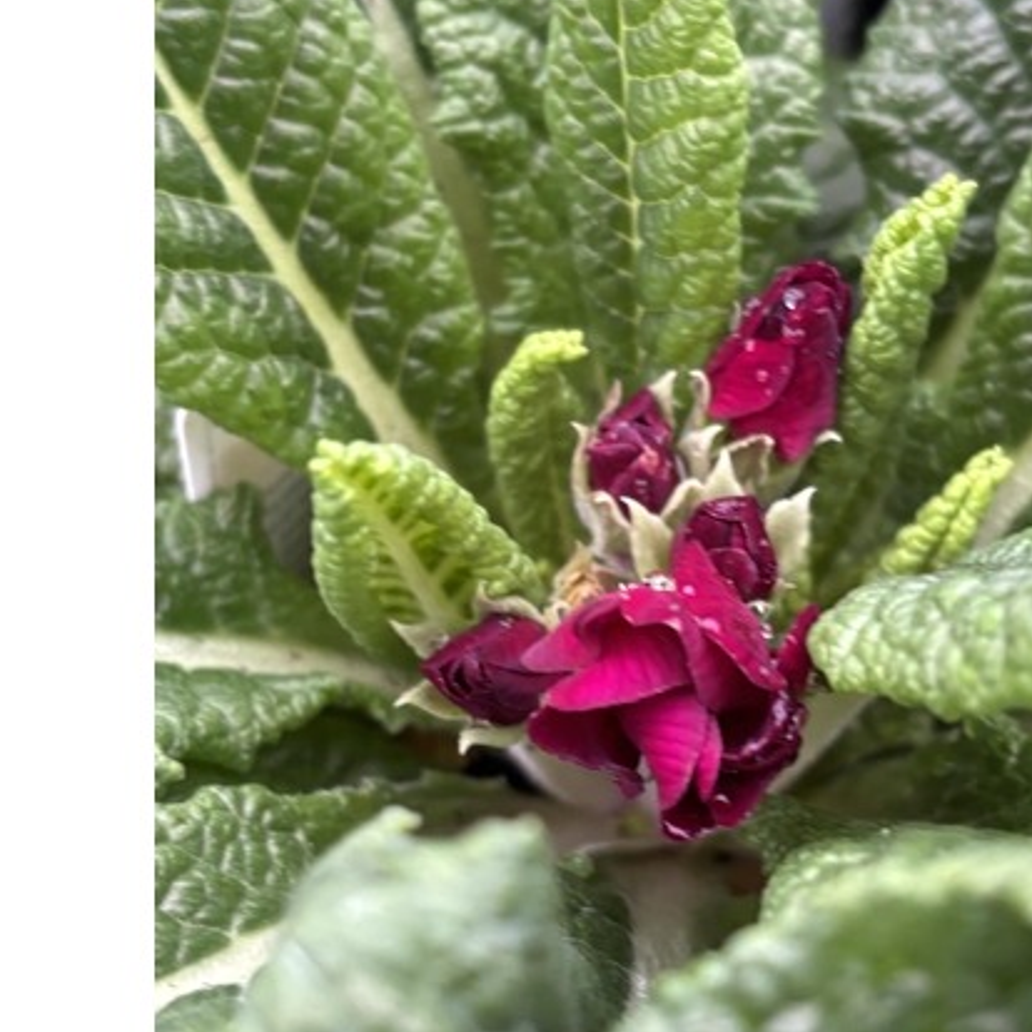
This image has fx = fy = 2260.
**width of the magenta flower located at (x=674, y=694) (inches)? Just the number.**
1.1

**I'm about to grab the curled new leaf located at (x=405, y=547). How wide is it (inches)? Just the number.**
0.8

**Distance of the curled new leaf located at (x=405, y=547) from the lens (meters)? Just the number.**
0.245

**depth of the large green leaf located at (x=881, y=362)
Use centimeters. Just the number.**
26.0

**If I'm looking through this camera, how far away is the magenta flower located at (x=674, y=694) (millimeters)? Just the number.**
234

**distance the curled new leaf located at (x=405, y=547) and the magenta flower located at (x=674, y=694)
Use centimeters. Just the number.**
3.5

